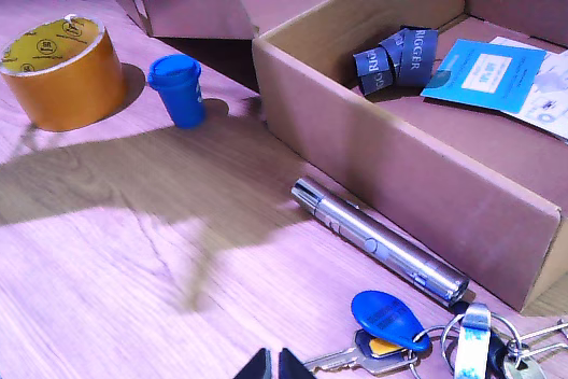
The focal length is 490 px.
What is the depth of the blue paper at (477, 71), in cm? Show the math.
Actual span ≈ 6.1 cm
Endpoints: (441, 65), (532, 82)
Span in the image = √((532 - 441)² + (82 - 65)²) = 93 px
Depth = focal length × actual span / span in the image = 490 × 6.1 / 93 = 32.1 cm
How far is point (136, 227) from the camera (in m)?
0.311
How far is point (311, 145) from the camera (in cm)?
30.7
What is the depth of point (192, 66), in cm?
33.9
